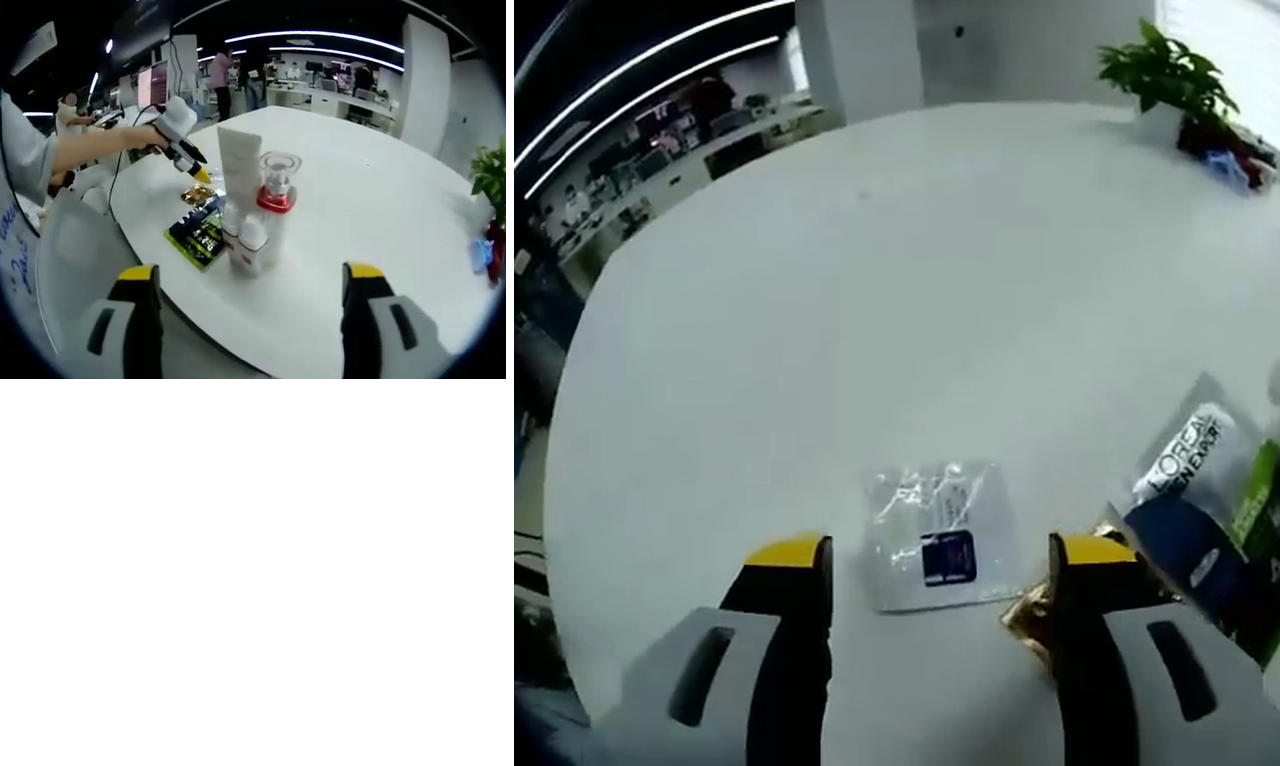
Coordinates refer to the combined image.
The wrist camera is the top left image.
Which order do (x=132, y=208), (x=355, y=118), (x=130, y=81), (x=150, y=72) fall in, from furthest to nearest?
(x=130, y=81) → (x=355, y=118) → (x=150, y=72) → (x=132, y=208)

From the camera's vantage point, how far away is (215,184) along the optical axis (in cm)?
40.6

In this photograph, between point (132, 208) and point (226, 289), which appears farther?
point (132, 208)

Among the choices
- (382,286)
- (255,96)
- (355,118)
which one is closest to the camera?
(382,286)

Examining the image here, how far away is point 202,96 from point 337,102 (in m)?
2.64

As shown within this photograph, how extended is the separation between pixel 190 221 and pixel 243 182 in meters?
0.18

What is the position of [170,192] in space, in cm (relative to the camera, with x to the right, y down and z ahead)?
(-20.2, 0.8, 38.6)

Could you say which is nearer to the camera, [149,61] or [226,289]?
[226,289]

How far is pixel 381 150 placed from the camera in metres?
0.57

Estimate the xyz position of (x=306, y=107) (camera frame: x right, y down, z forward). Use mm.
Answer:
(1124, -1714, 3198)

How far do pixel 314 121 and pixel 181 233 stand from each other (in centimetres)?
82.5

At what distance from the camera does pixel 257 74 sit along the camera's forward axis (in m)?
2.06

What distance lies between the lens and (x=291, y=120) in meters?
0.82

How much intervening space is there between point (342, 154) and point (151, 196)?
594 mm

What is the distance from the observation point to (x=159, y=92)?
0.59 meters

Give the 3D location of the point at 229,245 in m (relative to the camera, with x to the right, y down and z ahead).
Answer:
(-0.031, 0.072, 0.214)

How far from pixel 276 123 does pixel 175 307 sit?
2.621 ft

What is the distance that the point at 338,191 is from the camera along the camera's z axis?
369 mm

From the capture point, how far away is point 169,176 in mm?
440

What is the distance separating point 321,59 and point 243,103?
3.08 meters

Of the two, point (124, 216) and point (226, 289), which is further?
point (124, 216)

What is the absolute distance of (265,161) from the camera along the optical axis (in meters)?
0.16

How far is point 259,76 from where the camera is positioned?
208.9 centimetres
